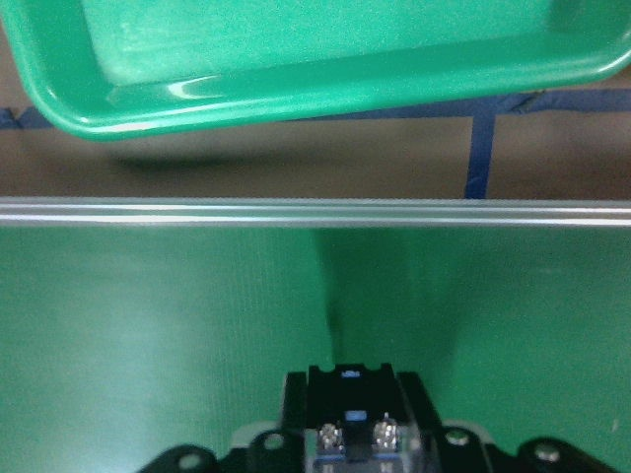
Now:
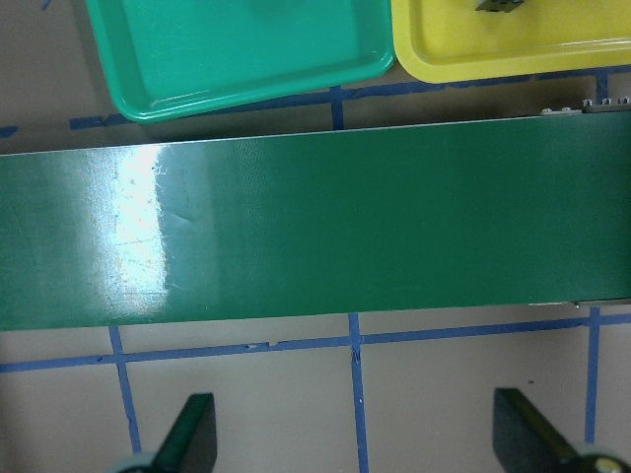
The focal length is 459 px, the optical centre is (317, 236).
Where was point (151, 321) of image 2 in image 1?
out of view
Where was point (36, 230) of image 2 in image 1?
out of view
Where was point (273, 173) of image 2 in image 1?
[374, 299]
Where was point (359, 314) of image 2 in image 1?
hidden
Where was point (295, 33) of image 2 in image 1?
out of view
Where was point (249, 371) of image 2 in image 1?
out of view
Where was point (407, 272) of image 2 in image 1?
out of view
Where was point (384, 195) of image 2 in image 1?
[604, 357]
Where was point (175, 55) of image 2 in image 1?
out of view
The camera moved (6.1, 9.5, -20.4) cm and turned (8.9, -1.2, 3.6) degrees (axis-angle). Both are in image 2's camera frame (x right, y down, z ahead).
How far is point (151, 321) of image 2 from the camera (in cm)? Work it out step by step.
In image 1: out of view, so can't triangulate
Depth ≈ 38.8 cm
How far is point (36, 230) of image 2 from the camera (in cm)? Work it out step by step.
In image 1: out of view, so can't triangulate
Depth ≈ 37.6 cm
